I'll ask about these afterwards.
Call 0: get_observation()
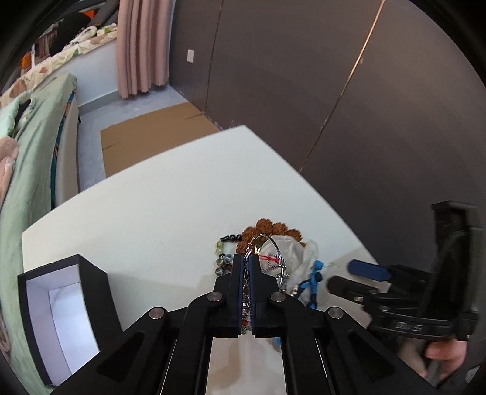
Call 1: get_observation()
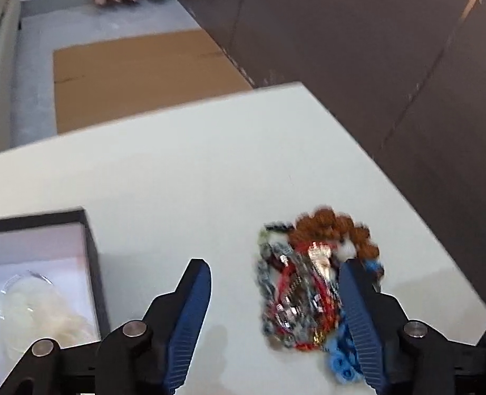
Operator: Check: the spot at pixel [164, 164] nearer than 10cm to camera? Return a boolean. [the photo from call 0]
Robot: false
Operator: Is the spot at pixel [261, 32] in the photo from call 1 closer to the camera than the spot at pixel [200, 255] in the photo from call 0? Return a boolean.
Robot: false
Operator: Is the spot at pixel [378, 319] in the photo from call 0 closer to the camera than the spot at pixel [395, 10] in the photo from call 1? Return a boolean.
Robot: true
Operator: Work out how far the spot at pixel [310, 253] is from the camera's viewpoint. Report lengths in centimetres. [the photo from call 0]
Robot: 17.8cm
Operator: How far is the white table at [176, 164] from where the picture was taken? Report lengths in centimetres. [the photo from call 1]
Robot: 28.9cm
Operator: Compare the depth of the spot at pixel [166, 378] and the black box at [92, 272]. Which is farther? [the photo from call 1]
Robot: the black box at [92, 272]
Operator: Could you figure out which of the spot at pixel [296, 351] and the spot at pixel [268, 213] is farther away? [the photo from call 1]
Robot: the spot at pixel [268, 213]
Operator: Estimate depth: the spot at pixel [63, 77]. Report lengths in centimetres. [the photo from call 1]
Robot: 97.6cm
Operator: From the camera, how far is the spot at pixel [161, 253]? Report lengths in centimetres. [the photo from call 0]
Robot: 18.1cm
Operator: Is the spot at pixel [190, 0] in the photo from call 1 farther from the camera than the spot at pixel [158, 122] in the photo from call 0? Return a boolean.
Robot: true
